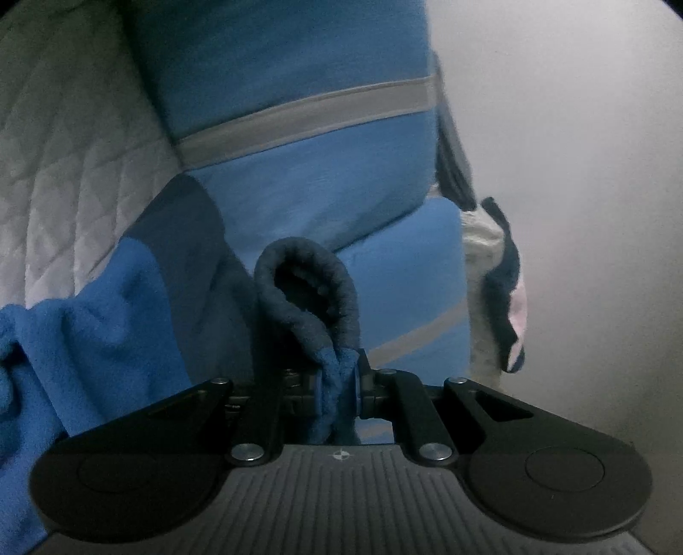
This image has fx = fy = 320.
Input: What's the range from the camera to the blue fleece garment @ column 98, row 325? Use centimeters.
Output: roughly 13.1 cm
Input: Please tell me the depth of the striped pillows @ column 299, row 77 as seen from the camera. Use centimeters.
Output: roughly 24.9 cm
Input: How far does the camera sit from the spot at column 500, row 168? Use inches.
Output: roughly 25.2 in
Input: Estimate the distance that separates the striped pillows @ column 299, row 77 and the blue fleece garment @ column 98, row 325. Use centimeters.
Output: roughly 26.2 cm
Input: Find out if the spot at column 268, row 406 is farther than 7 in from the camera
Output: no
